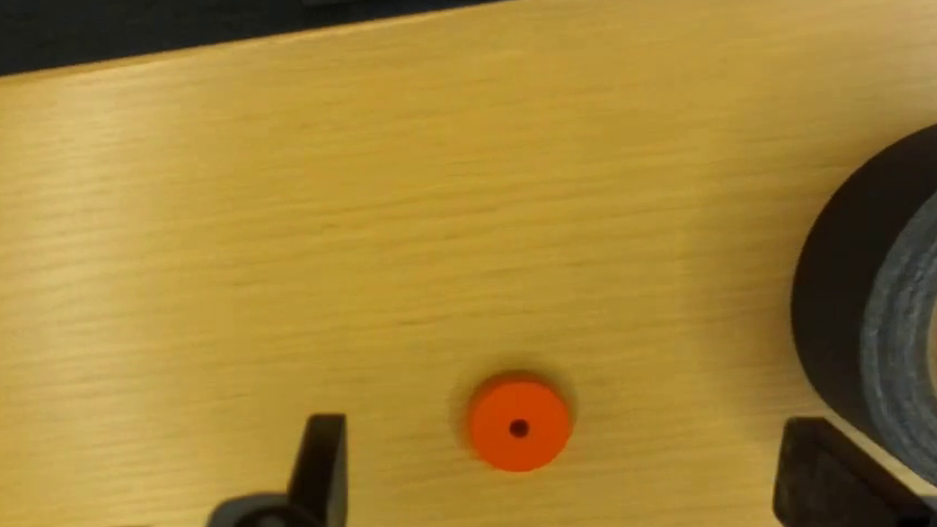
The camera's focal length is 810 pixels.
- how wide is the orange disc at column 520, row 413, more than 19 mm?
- yes
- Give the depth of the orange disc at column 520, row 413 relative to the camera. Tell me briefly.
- It's 292 mm away.
